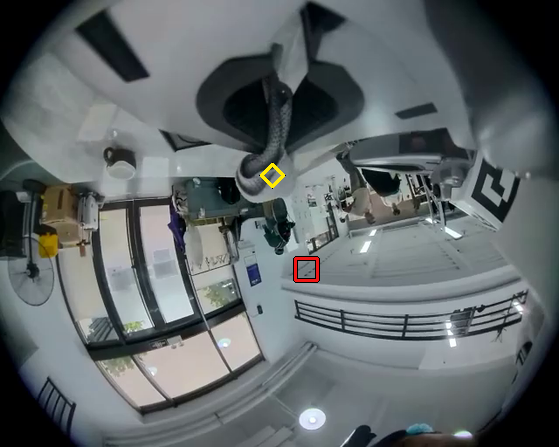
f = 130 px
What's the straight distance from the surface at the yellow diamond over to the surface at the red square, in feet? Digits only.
13.4

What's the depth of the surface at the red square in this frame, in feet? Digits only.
12.4

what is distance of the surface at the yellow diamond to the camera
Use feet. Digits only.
0.3

